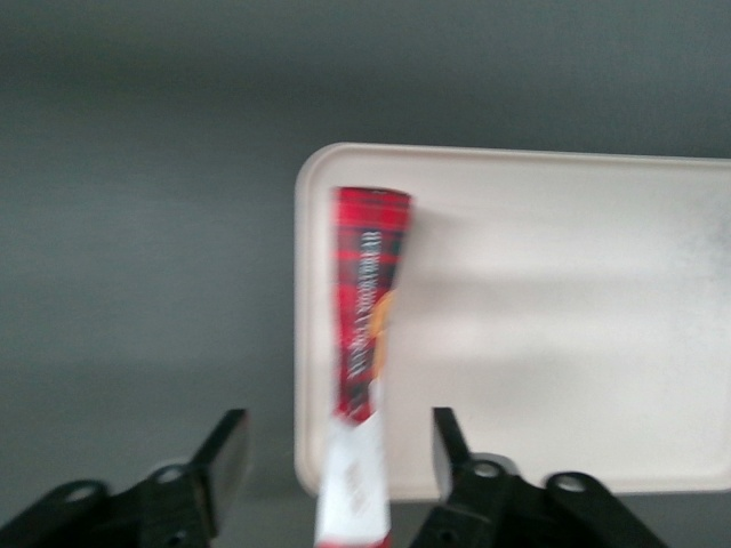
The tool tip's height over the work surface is seventeen centimetres.
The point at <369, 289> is eleven centimetres above the work surface.
